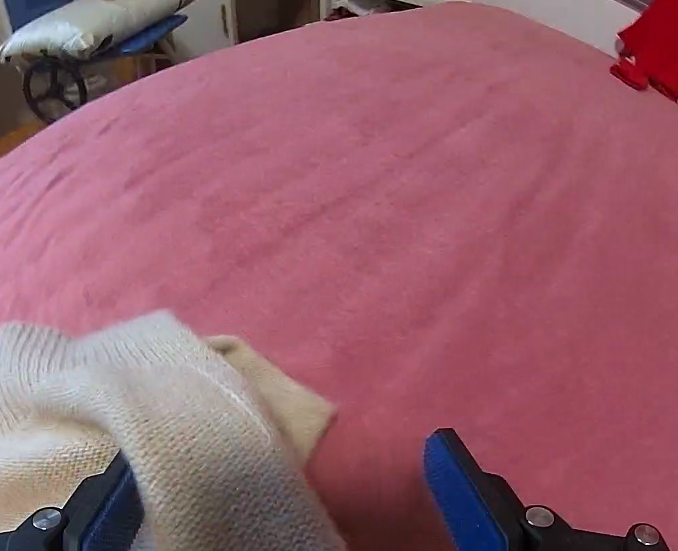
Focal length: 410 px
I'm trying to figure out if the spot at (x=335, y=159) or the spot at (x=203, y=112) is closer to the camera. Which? The spot at (x=335, y=159)
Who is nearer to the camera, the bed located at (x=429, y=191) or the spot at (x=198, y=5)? The bed located at (x=429, y=191)
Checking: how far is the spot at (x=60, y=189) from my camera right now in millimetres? About 326 mm
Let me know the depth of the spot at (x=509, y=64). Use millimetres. About 652 mm
